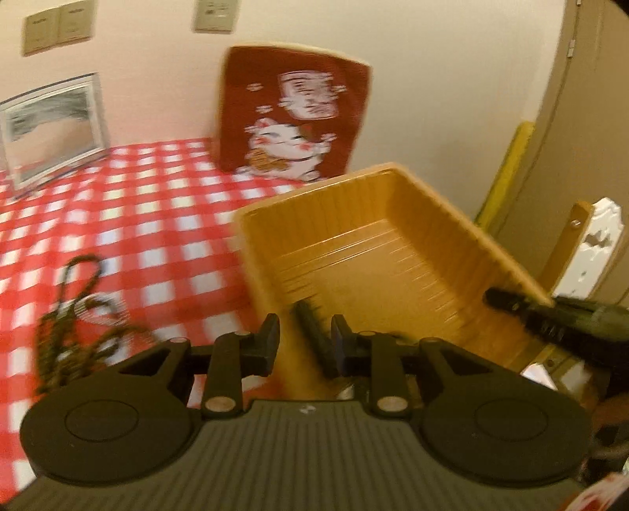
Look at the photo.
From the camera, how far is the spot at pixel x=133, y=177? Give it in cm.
around 41.8 cm

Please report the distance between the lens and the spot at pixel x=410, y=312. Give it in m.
around 0.271 m

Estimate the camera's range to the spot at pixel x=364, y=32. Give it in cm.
around 56.2 cm

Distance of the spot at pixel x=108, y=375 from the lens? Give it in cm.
around 6.1 cm

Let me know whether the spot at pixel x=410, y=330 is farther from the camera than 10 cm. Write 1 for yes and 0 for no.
1

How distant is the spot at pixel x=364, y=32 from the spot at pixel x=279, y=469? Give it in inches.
around 31.0 in

